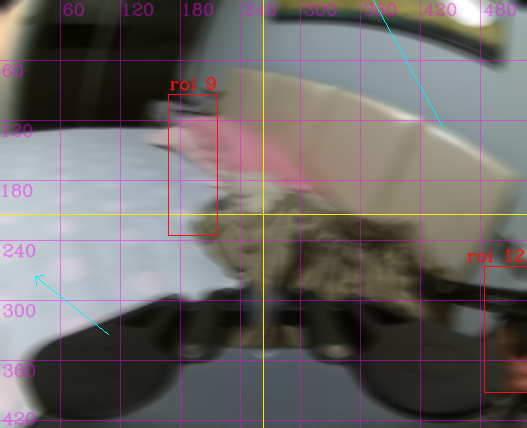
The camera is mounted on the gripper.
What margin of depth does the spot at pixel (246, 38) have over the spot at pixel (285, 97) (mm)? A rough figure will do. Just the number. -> 238
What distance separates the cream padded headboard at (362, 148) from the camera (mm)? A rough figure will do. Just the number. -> 944
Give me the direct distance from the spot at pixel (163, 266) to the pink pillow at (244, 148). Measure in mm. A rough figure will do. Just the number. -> 591
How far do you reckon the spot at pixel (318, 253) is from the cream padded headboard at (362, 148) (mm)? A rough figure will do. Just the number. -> 933
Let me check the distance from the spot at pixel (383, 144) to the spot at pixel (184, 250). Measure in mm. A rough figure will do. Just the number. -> 835
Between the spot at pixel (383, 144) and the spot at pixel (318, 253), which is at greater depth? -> spot at pixel (383, 144)
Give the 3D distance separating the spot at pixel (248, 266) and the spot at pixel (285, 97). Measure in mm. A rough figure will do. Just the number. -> 1249
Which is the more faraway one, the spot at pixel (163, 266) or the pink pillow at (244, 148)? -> pink pillow at (244, 148)
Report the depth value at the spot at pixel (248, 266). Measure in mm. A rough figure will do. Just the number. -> 134
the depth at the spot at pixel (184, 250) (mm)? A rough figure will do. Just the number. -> 512
